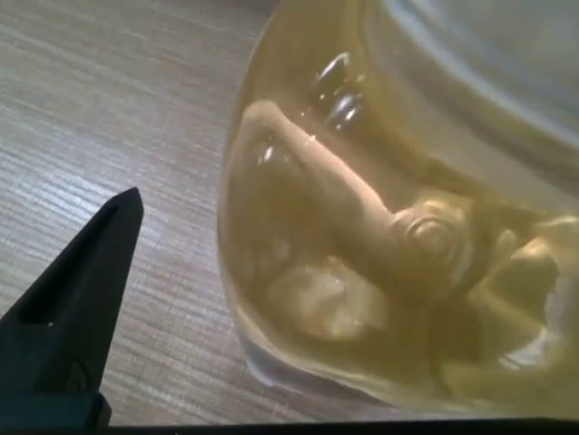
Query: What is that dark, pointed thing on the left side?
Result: A gripper finger
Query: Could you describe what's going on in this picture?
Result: A rounded, see-through container with a yellowish tint sits on a surface with a wood-grain look. A dark pointed gripper finger reaches in from the left, and bright reflections shine across the container.
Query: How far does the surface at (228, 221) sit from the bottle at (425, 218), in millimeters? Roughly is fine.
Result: Approximately 96 mm
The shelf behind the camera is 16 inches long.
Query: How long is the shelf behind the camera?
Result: The shelf is 16 inches long.
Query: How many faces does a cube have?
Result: A cube has six faces.
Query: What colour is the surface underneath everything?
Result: It is a light greyish brown.
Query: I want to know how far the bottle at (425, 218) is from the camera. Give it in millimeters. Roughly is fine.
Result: Approximately 196 mm
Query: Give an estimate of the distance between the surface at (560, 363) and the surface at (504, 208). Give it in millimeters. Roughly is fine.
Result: Approximately 75 mm
